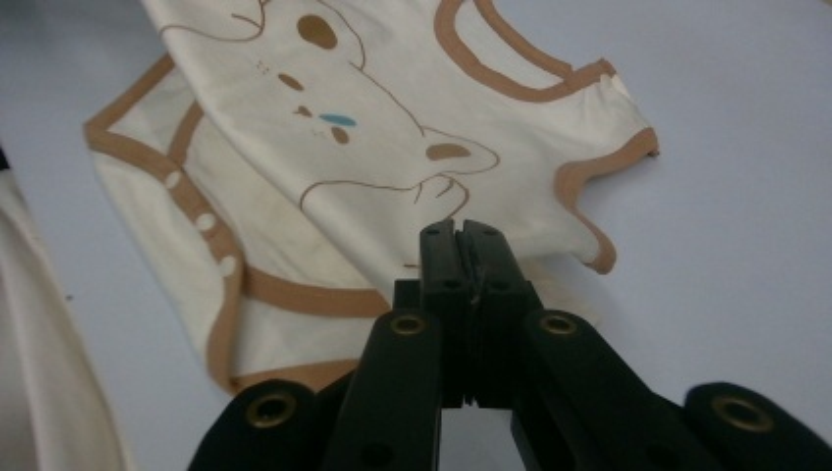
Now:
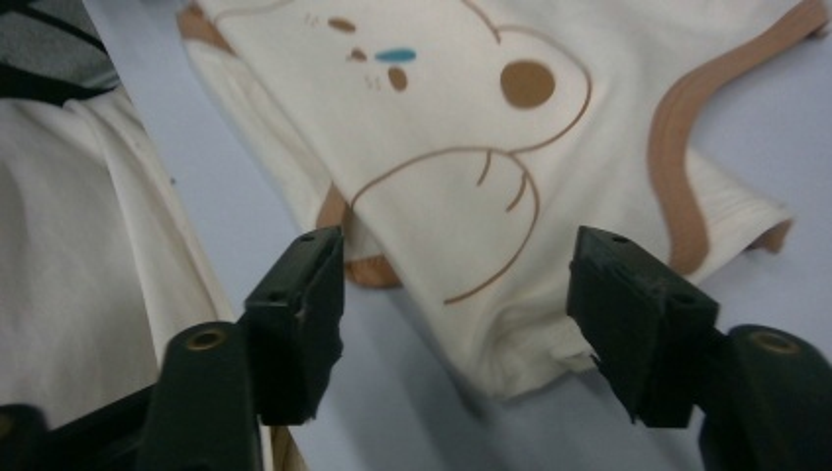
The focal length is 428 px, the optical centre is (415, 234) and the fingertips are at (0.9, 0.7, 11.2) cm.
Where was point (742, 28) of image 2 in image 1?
[605, 143]
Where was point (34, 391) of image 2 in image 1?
out of view
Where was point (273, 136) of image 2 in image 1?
[174, 254]
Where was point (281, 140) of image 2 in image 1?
[181, 258]
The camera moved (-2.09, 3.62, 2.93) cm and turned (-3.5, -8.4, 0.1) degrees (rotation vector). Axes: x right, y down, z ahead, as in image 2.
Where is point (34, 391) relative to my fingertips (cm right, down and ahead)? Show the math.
In image 1: out of view, so can't triangulate
Estimated depth ≈ 12.9 cm
Right of the camera = (x − centre x) × depth ÷ focal length = (34 − 415) × 12.9 ÷ 428 = -11.5 cm
Down from the camera = (y − centre y) × depth ÷ focal length = (391 − 234) × 12.9 ÷ 428 = 4.7 cm
Offset = (right, down, depth) − fingertips = (-11.5, 4.7, 12.9) − (0.9, 0.7, 11.2) = (-12.4, 4.0, 1.7) cm
If I closed now, would that point be between the fingertips? no
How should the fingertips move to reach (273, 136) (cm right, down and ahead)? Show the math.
In image 1: (174, 254)
Lens distortion: small
Without the rotation = (174, 254) rotated by (3.5, 8.4, -0.1) degrees = (251, 228)
Shift in y = 228 − 136 = 92 px
Pixels from centre = 228 − 234 = -6 px
Depth = (focal length × move down − pixels from centre × move ahead) ÷ shift = (428 × 3.62 − (-6) × 2.93) ÷ 92 = (1549.36 − (-17.58)) ÷ 92 = 1566.94 ÷ 92 = 17.0 cm
Right of the camera = (x − centre x) × depth ÷ focal length = (273 − 415) × 17.0 ÷ 428 = -5.6 cm
Down from the camera = (y − centre y) × depth ÷ focal length = (136 − 234) × 17.0 ÷ 428 = -3.9 cm
Offset = (right, down, depth) − fingertips = (-5.6, -3.9, 17.0) − (0.9, 0.7, 11.2) = (-6.5, -4.6, 5.8) cm
If I closed now, would that point be between the fingertips? no
